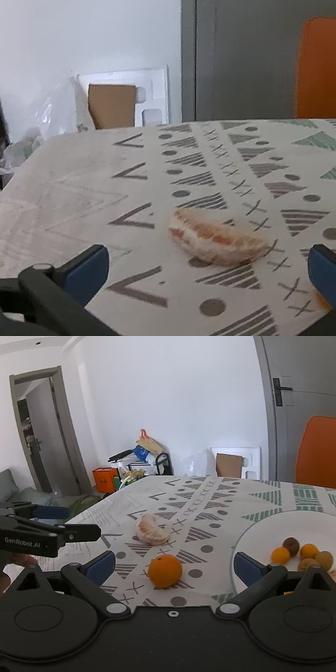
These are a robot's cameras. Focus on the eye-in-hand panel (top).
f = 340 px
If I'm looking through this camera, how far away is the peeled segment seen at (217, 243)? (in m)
0.259m.

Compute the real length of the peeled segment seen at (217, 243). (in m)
Probably 0.082m.

